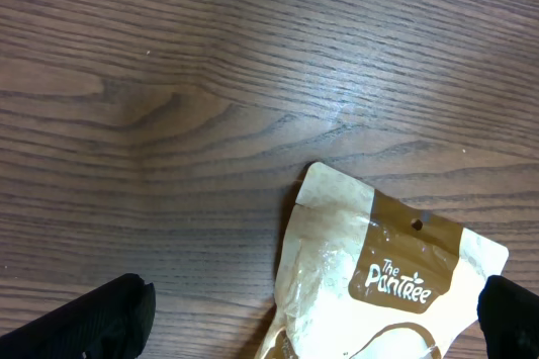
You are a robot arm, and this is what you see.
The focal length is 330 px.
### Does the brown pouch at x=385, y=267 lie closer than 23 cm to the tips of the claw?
yes

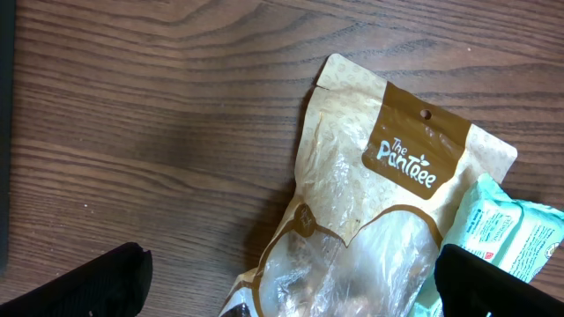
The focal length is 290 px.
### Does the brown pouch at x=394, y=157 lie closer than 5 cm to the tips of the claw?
no

